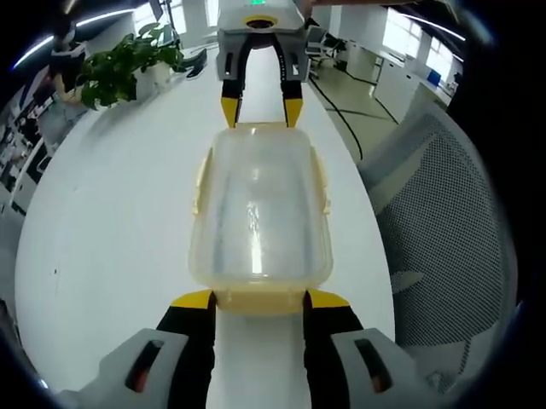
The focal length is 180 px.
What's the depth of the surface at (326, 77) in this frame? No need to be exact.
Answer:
2.36 meters
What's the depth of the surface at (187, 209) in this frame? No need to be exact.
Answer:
0.23 meters
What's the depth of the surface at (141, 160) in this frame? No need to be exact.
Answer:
0.28 meters
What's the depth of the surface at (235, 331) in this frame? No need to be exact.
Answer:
0.16 meters
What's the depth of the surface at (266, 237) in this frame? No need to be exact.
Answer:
0.18 meters
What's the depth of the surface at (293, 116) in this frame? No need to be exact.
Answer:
0.20 meters
